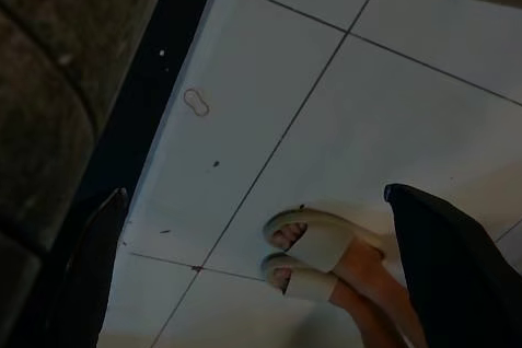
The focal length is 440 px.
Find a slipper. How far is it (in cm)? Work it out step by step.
Pixel: (312, 285)
Opposite edges: (289, 296), (303, 264)
Size in the image = sqrt((303 - 289)^2 + (296 - 264)^2) = 35 px
Actual size ≈ 6.9 cm
Distance = focal length * actual size / size in the image = 440 * 6.9 / 35 = 86.7 cm
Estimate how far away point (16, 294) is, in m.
0.072
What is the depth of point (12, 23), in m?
0.061
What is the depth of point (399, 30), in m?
0.587
